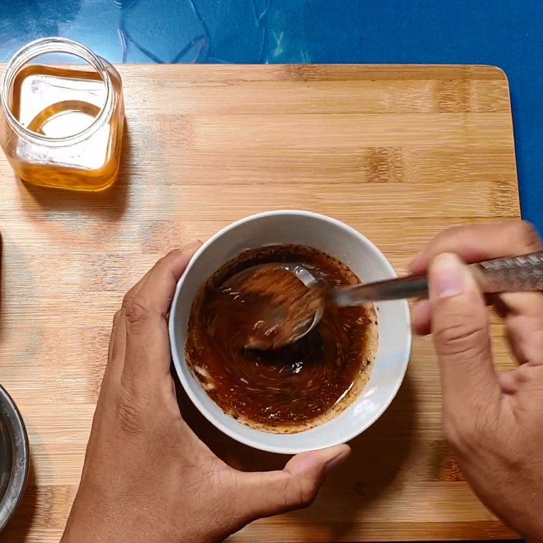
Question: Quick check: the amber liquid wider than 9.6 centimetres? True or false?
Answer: False.

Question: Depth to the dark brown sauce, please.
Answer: 51.9 centimetres.

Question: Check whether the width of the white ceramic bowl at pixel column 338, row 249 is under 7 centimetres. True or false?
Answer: False.

